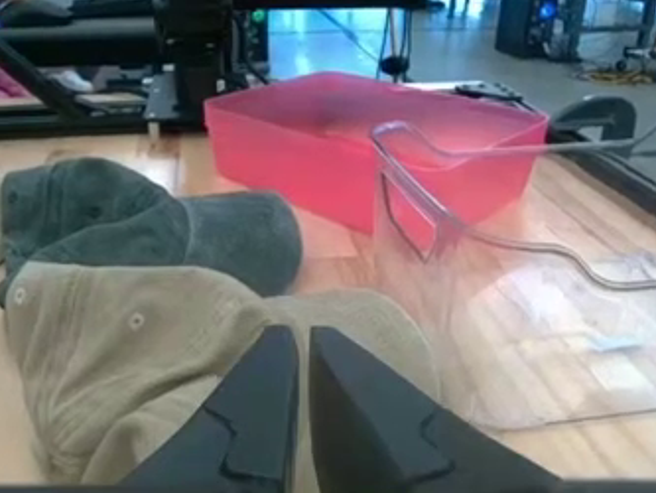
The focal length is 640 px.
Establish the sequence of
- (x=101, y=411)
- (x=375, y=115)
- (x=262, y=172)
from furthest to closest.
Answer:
(x=375, y=115) → (x=262, y=172) → (x=101, y=411)

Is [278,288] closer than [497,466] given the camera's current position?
No

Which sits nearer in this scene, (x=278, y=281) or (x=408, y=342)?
(x=408, y=342)

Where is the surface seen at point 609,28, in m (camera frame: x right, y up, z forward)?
(1.901, 1.493, 4.631)

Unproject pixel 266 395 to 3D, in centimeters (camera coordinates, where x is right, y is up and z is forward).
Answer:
(-0.8, -1.8, 7.6)

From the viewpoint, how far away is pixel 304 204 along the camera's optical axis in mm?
533

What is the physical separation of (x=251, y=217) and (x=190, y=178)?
17.8 cm

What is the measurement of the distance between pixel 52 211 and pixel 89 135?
284mm

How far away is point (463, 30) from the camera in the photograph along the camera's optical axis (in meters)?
5.30

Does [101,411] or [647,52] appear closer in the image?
[101,411]

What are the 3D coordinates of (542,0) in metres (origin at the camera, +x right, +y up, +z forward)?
(1.431, 1.666, 4.533)

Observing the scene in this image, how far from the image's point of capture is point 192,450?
0.06 m

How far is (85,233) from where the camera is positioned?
38.5 cm

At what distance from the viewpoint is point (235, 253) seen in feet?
1.34

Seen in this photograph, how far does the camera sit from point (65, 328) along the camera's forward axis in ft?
0.88

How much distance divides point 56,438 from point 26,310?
0.211 ft

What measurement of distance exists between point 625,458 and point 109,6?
3.213 feet

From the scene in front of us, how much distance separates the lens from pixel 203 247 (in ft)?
1.31

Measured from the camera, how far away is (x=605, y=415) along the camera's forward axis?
1.105ft

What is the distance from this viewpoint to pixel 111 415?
24.4 cm

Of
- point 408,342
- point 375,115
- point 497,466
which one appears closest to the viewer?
point 497,466

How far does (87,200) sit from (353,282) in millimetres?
194

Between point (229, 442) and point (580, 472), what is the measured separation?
27.9 centimetres
